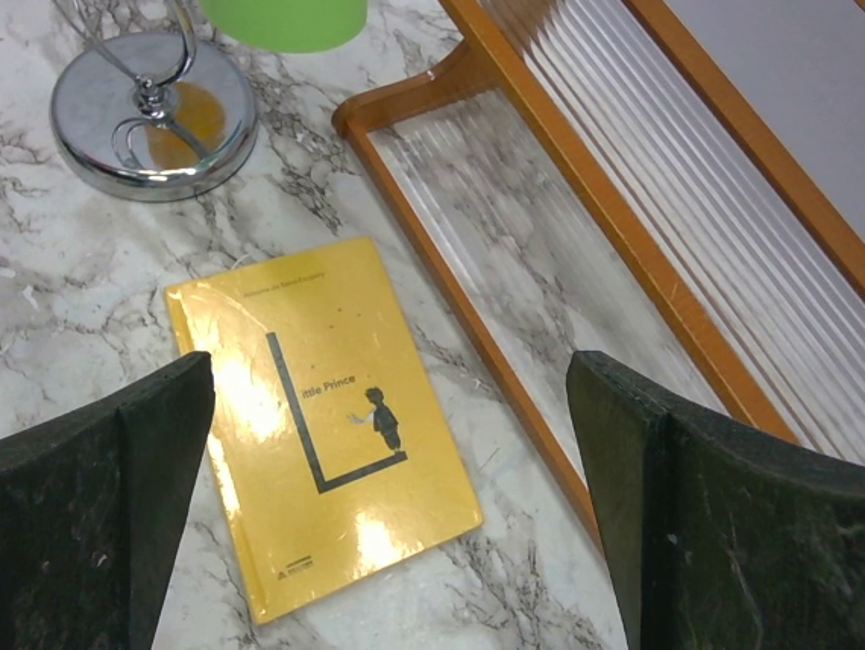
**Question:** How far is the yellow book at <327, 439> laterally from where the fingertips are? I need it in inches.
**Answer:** For the yellow book at <327, 439>: 2.0 inches to the left.

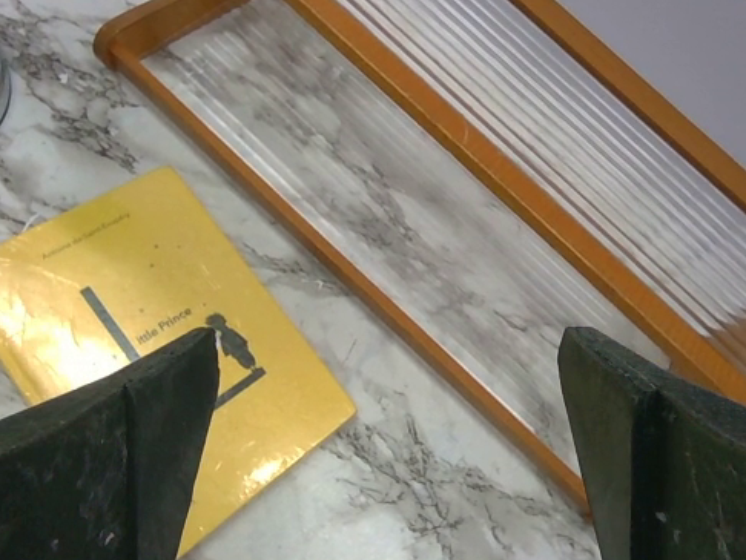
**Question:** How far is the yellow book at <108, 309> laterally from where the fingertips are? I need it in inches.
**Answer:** For the yellow book at <108, 309>: 7.1 inches to the left.

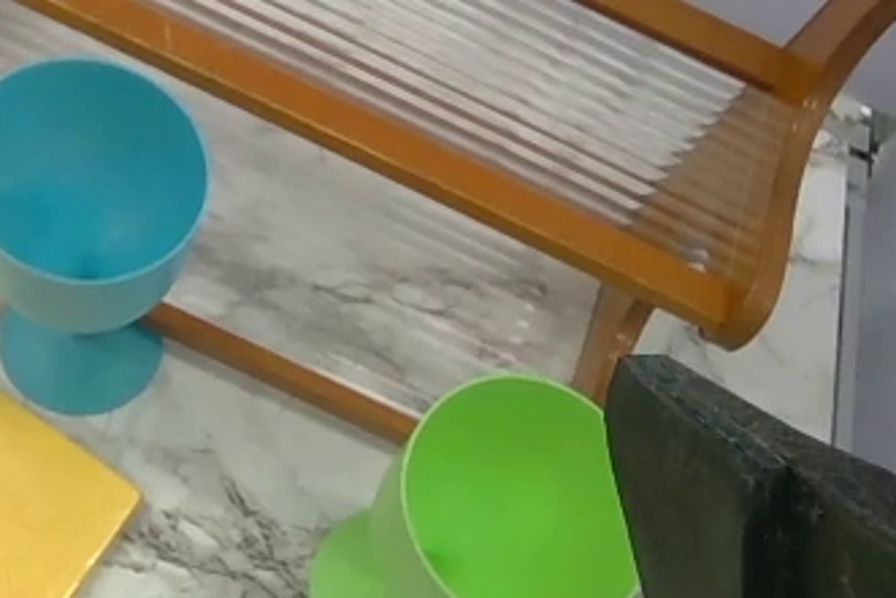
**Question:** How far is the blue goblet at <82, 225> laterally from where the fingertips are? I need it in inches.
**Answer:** For the blue goblet at <82, 225>: 3.6 inches to the left.

